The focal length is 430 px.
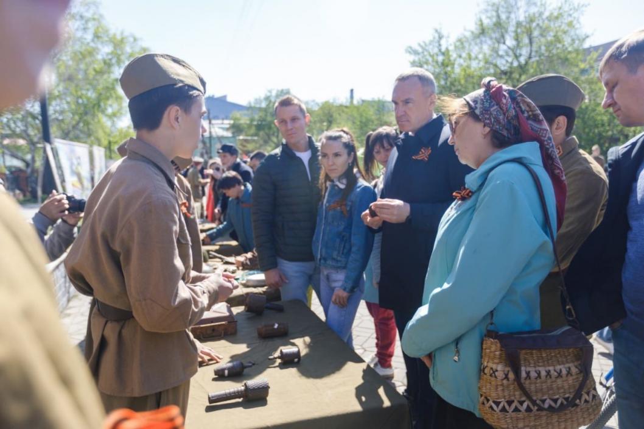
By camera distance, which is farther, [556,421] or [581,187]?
[581,187]

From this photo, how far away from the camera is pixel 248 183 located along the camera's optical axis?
5582mm

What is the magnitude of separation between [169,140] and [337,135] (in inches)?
69.0

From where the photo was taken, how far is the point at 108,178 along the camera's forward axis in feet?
5.87

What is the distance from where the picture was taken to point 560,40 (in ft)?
77.1

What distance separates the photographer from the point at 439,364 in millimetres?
1655

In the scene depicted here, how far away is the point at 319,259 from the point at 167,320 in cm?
186

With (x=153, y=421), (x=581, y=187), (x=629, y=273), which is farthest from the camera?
(x=581, y=187)

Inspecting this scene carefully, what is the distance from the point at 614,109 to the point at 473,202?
0.83 meters

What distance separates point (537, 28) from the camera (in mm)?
24016

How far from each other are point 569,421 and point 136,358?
153cm

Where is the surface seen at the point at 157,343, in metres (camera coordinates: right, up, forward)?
(-0.62, -0.49, 1.61)

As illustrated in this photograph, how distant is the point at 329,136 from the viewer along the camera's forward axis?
10.7ft

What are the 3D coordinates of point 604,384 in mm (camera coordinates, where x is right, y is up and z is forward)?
(1867, -1119, 2820)

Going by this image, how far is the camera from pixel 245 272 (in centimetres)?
415

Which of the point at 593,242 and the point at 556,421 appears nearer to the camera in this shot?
the point at 556,421

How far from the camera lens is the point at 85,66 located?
24.5 m

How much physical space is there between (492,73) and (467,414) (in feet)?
87.8

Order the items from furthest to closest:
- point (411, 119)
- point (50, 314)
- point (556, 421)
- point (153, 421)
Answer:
point (411, 119), point (556, 421), point (153, 421), point (50, 314)

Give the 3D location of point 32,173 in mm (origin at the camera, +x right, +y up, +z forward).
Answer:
(-15434, 2191, 22781)

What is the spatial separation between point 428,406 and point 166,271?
1862 mm

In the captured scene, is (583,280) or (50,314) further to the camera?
(583,280)

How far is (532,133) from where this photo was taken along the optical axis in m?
1.64
